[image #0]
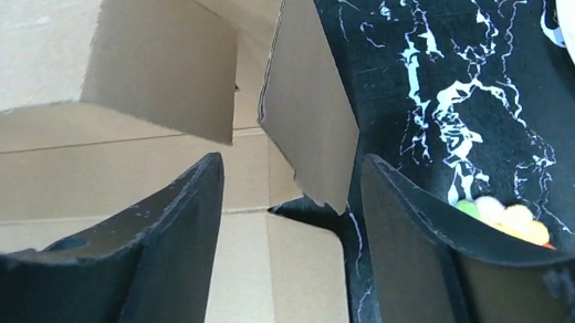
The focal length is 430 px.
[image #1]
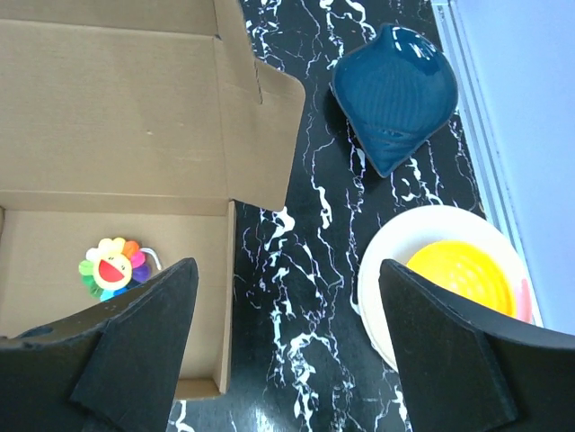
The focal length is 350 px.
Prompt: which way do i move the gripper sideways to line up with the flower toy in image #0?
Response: Right

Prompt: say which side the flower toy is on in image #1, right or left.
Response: Left

